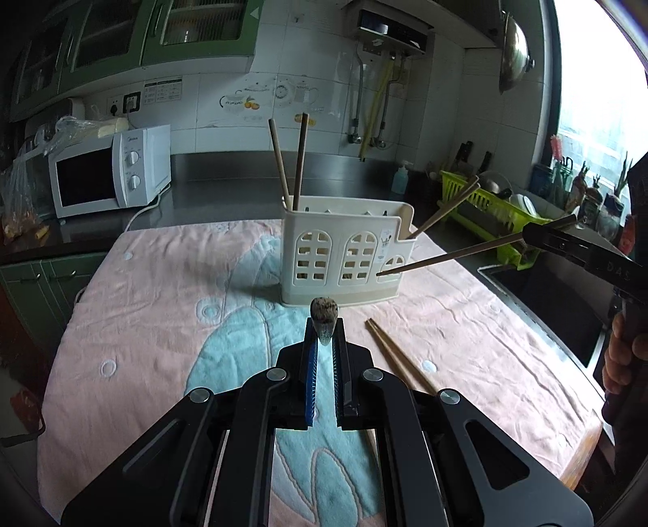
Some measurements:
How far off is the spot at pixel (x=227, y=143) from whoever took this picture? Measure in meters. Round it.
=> Maybe 0.92 meters.
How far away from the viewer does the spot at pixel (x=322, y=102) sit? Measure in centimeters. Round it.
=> The spot at pixel (x=322, y=102) sits about 96 centimeters away.
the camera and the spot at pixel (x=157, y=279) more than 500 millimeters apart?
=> No.
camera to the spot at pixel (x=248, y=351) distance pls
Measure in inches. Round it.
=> 11 inches or so.
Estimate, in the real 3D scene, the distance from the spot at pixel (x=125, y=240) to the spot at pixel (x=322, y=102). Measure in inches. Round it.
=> I'd say 38 inches.
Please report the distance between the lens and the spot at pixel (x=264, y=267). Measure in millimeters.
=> Close to 427 millimeters.
